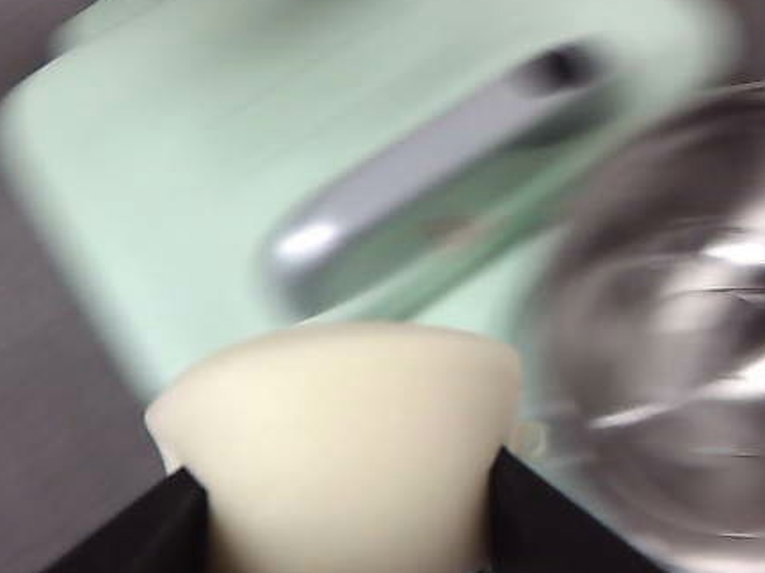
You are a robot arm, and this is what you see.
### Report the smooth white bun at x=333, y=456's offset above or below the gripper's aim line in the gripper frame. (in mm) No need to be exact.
16 millimetres up

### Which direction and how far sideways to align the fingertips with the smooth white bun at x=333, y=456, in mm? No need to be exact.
3 millimetres to the left

